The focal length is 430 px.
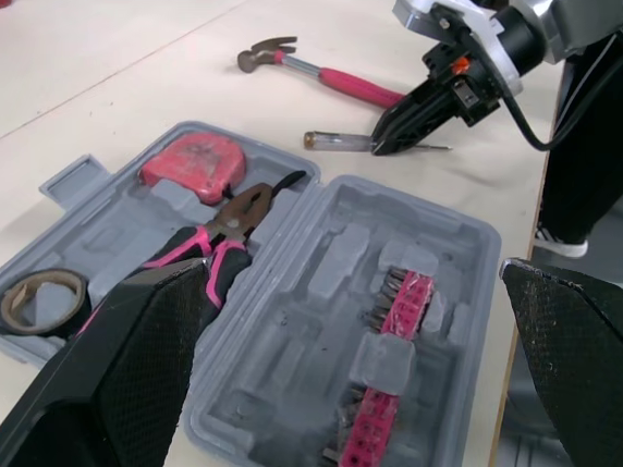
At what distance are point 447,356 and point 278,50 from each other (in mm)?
344

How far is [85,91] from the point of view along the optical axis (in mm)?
380

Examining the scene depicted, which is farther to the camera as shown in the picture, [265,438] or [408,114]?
[408,114]

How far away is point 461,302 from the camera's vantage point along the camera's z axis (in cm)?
25.6

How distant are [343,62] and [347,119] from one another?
0.105m

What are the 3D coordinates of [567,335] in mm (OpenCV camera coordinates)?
(47, 19, 77)

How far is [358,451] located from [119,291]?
153 millimetres

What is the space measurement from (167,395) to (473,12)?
0.307 meters

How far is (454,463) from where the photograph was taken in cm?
18.8

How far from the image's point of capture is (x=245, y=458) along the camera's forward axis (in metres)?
0.179

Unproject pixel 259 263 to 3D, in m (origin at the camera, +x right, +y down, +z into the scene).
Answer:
(-0.030, 0.018, 0.251)

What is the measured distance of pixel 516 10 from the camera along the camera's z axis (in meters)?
0.308

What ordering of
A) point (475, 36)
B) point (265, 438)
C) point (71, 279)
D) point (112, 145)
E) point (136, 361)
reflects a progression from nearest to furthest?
1. point (136, 361)
2. point (265, 438)
3. point (71, 279)
4. point (475, 36)
5. point (112, 145)

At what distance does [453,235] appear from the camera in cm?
29.1

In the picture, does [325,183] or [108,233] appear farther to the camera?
[325,183]

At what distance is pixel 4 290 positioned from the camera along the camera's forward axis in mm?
228

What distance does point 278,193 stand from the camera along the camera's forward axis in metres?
0.294

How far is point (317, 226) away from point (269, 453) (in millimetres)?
135

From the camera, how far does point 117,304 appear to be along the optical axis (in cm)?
7.1

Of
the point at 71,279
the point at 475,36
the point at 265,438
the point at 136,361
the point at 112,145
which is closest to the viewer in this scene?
the point at 136,361

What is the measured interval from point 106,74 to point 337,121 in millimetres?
219

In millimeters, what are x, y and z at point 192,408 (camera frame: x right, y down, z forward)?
(-53, 78, 190)
